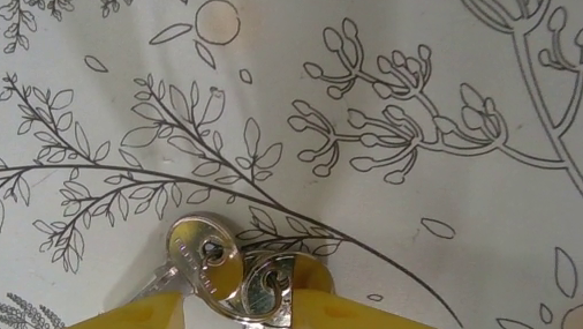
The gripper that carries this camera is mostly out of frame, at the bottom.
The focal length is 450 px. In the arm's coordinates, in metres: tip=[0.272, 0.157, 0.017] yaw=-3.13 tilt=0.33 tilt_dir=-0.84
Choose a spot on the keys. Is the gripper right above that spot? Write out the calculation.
Keys: pixel (206, 255)
Going straight down, the gripper lands at: (244, 297)
Gap right in the picture ≈ -0.008 m
Gap up in the picture ≈ 0.009 m
Picture right, in the arm's axes = (cos(yaw), sin(yaw)) = (cos(-3.13), sin(-3.13)) = (-1.000, -0.012)
Picture up, in the arm's axes = (-sin(yaw), cos(yaw)) = (0.012, -1.000)
Move = gap right · picture right + gap up · picture up = -0.008 · (-1.000, -0.012) + 0.009 · (0.012, -1.000) = (0.008, -0.009) m
Goal = tip + move = (0.272, 0.157) + (0.008, -0.009) = (0.280, 0.148) m
Length of the move = √(0.008² + (-0.009)²) = 0.012 m
Lined up (within 0.02 m)? 0.012 < 0.02, so yes
